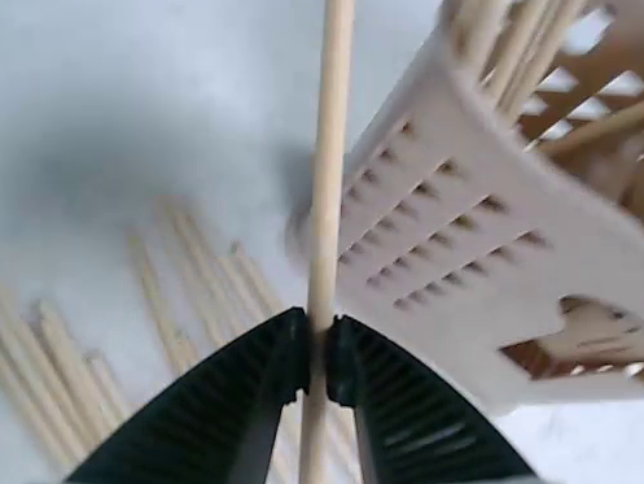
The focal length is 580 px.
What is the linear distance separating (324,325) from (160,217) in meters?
0.163

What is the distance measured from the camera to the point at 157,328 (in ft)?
0.870

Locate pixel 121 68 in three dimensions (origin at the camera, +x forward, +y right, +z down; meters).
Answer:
(0.292, -0.099, -0.086)

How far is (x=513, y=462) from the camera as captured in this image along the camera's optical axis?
8.6cm

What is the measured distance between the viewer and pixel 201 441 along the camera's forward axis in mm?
93

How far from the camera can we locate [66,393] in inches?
9.78

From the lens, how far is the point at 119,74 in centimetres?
29.1

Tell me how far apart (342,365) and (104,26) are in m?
0.247

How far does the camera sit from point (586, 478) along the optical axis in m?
0.292

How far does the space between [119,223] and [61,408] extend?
82mm

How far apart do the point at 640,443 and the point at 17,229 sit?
32.4 cm

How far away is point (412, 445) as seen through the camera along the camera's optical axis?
91 mm

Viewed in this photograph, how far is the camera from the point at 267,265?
0.286 metres

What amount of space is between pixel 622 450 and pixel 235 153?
253 mm

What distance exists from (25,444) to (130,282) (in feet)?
0.249

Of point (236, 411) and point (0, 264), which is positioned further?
point (0, 264)

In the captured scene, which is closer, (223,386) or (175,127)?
(223,386)

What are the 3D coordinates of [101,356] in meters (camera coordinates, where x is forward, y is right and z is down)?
(0.256, -0.095, 0.049)

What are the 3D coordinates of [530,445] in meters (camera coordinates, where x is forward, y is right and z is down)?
(0.289, 0.104, 0.101)

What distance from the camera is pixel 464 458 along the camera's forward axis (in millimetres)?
88
